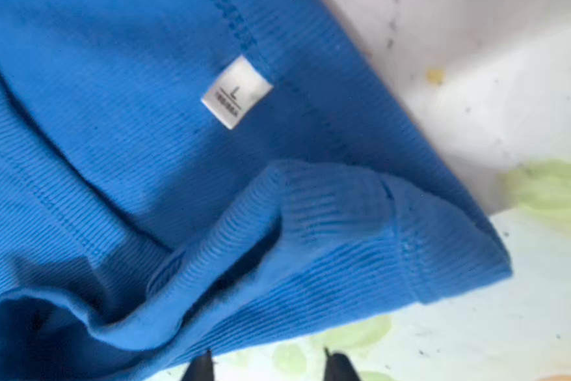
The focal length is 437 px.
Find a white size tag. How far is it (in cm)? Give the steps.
Position in the image: (237, 90)
Edge pixels: (213, 115), (256, 70)
Apparent size = √((256 − 213)² + (115 − 70)²) = 62 px
Physical size ≈ 1.6 cm
Distance from the camera = focal length × physical size / apparent size = 437 × 1.6 / 62 = 11.3 cm
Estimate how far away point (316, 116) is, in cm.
11.5
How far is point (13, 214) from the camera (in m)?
0.177
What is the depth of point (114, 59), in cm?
11.7
